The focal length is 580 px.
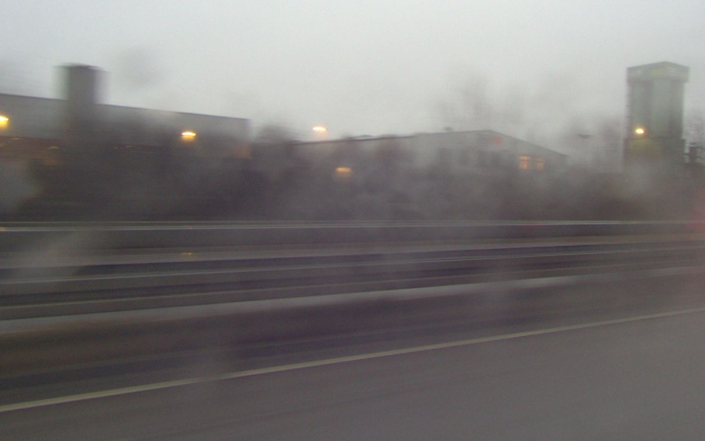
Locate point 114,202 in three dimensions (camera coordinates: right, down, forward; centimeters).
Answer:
(-800, -58, 1948)

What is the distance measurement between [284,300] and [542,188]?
26400mm

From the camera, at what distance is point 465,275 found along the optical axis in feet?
24.3

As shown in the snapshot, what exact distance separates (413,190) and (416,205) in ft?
2.86

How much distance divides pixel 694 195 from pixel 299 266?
115ft

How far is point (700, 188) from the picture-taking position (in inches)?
1397

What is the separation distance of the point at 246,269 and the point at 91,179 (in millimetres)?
14531

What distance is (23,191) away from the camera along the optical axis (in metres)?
17.3

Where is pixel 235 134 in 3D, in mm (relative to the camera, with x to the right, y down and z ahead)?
(-5000, -3539, 24572)

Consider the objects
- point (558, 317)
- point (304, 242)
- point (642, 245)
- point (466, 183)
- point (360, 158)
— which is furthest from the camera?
point (466, 183)

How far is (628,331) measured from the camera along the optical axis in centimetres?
631

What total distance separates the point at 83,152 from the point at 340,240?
15.0 m

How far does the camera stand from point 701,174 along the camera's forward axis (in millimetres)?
42854

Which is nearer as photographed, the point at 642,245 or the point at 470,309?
the point at 470,309

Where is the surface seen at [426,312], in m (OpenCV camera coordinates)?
(0.87, 1.03, 6.80)

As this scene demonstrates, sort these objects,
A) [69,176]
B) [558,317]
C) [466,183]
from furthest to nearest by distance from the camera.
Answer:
[466,183] → [69,176] → [558,317]

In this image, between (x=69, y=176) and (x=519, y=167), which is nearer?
(x=69, y=176)

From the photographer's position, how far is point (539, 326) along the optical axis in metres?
6.63

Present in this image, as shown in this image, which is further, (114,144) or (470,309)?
(114,144)

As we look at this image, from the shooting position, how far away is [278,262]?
6871 mm

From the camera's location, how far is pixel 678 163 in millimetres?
42645

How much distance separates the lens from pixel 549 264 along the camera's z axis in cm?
824

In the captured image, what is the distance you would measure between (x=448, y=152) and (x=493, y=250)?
21794 millimetres
